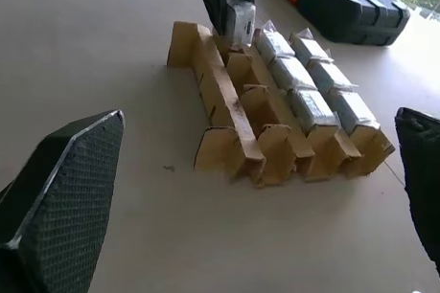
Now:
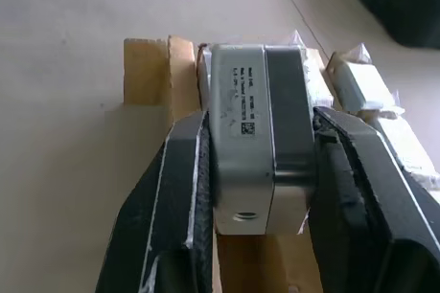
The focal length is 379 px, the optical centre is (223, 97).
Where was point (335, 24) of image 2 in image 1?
[287, 29]
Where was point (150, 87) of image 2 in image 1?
[184, 53]
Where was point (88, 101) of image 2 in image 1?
[143, 65]
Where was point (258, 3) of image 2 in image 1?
hidden
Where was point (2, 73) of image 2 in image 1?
[86, 49]
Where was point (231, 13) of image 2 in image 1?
hidden
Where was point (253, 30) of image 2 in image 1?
hidden
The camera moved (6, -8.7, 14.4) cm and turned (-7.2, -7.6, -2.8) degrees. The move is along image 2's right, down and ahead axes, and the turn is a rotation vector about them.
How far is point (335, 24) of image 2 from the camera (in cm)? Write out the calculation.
Match in image 1: (287, 29)
Lens distortion: small
Corrected for the turn = (287, 29) rotated by (7.2, 7.6, 2.8) degrees = (348, -20)
Disparity in y = -20 − 24 = -44 px
Pixels from centre = -20 − 97 = -117 px
Depth = (focal length × move down − pixels from centre × move ahead) / disparity = (379 × (-8.7) − (-117) × 14.4) / (-44) = (-3297.3 − (-1684.8)) / (-44) = -1612.5 / (-44) = 36.6 cm
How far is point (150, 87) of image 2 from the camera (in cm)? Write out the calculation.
Match in image 1: (184, 53)
Lens distortion: small
Corrected for the turn = (184, 53) rotated by (7.2, 7.6, 2.8) degrees = (238, 3)
Disparity in x = 238 − 150 = 88 px
Pixels from centre = 238 − 223 = 15 px
Depth = (focal length × move right − pixels from centre × move ahead) / disparity = (379 × 6 − 15 × 14.4) / 88 = (2274 − 216) / 88 = 2058 / 88 = 23.4 cm
